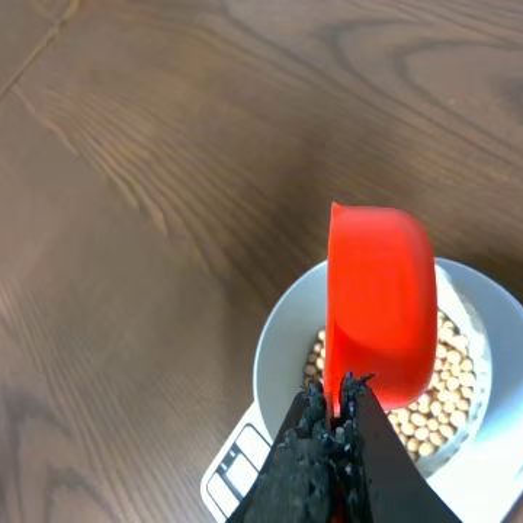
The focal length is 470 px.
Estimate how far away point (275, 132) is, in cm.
44.0
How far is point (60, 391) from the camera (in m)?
0.427
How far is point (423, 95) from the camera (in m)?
0.383
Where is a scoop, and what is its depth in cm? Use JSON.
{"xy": [381, 262], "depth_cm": 12.9}
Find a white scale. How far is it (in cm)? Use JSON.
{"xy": [481, 480], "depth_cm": 22.7}
